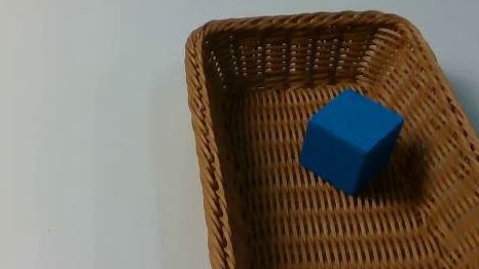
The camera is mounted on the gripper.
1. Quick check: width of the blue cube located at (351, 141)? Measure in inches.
My estimate is 2.7 in.
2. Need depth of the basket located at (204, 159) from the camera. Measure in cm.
Approximately 44.9 cm.
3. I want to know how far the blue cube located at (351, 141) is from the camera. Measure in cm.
The camera is 45.5 cm from the blue cube located at (351, 141).
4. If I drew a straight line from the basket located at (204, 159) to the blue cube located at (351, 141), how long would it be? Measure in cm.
Somewhere around 10.7 cm.
